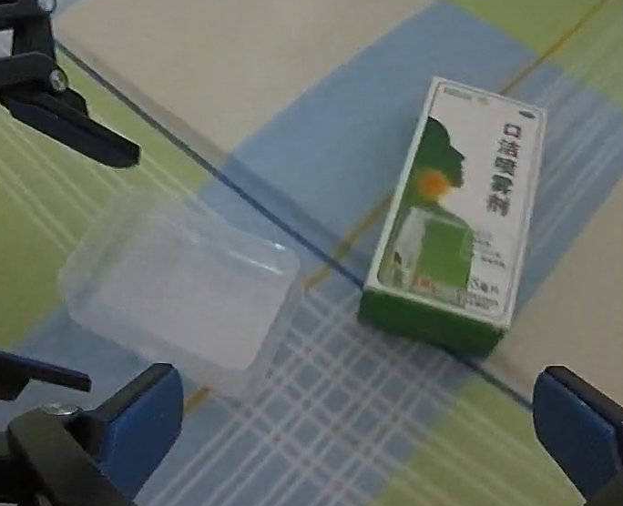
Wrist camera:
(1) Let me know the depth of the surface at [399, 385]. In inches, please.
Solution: 9.3 in.
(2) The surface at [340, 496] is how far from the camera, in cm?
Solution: 21.7 cm.
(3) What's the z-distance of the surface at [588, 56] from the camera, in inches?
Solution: 12.8 in.
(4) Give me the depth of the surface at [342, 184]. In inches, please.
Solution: 10.9 in.
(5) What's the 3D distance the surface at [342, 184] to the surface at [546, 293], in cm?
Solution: 9.4 cm.
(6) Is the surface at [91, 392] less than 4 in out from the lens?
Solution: No.
